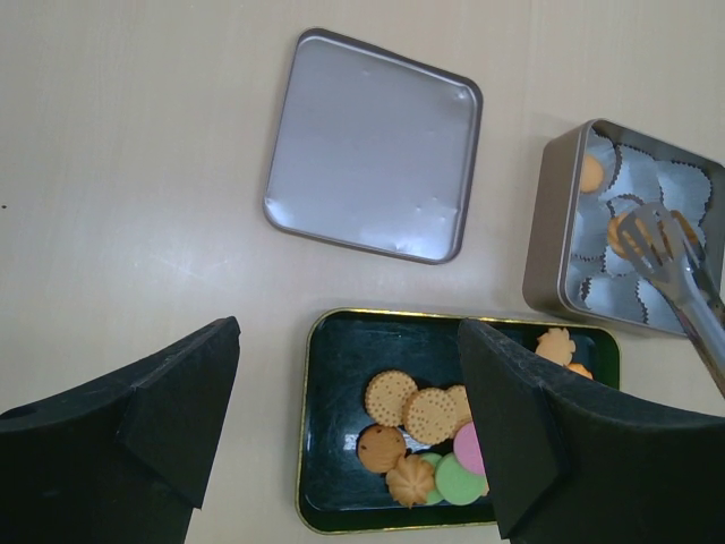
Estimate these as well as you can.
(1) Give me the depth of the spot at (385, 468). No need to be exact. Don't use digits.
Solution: three hundred eighty-two millimetres
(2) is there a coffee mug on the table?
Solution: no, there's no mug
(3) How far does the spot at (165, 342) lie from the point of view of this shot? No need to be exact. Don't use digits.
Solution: three hundred fifty-three millimetres
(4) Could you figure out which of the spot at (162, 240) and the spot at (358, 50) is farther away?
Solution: the spot at (358, 50)
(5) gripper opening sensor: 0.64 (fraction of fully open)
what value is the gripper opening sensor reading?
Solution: 0.64 of fully open
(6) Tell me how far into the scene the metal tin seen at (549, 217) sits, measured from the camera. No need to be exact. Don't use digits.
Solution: four hundred twenty-two millimetres
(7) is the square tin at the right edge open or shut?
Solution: open, no lid on it
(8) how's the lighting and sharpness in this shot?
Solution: it's evenly lit and mostly clear, with a bit of softness and some shine on the metal.
